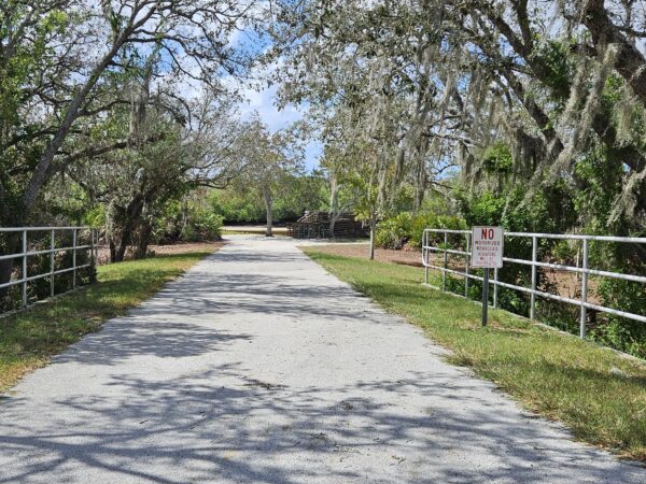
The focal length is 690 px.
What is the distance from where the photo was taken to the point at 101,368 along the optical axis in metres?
6.42

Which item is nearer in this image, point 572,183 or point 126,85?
point 572,183

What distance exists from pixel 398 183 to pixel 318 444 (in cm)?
914

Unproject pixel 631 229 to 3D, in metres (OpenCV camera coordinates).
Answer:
(4.45, -0.18, 10.22)

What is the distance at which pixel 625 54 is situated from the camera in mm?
7518

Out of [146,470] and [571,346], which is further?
[571,346]

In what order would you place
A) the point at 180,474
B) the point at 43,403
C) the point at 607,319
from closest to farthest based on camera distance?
1. the point at 180,474
2. the point at 43,403
3. the point at 607,319

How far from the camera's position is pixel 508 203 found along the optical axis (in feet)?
41.6

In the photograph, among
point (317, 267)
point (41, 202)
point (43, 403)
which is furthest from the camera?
point (317, 267)

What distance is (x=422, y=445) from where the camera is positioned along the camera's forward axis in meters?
4.34

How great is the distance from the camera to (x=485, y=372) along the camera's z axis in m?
6.49

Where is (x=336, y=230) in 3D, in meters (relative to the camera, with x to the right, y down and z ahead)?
(1.12, -0.96, 58.86)

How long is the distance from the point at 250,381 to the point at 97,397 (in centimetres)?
130

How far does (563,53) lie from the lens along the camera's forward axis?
369 inches

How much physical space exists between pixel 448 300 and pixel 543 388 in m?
6.92

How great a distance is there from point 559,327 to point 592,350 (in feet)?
8.67

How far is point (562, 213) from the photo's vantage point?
1228 cm

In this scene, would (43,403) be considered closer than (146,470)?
No

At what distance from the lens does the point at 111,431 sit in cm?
447

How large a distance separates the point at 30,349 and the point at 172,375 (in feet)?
6.68

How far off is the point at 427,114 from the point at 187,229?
34749 mm

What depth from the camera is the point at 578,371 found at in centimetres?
647

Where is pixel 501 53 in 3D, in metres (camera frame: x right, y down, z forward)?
(2.59, -2.75, 10.22)
